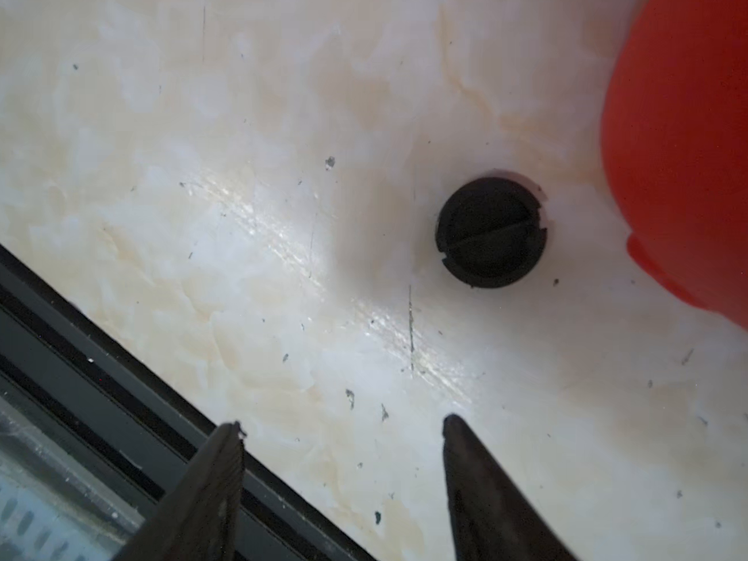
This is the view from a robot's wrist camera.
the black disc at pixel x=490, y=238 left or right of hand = Right
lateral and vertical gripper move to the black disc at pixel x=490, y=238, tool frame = Right by 50 mm, then up by 25 mm
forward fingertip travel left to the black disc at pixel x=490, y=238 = 53 mm
